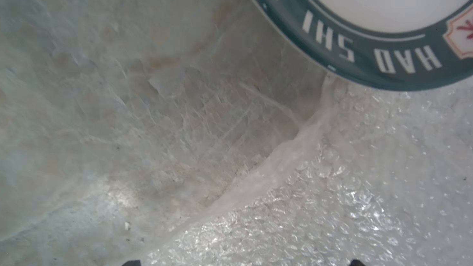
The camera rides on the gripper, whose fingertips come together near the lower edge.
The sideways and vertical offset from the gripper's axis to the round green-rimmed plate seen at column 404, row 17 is 3.2 inches right and 3.6 inches up.
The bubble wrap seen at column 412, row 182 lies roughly 5.2 inches from the fingertips.
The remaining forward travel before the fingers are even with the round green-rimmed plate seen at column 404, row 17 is 2.5 inches.
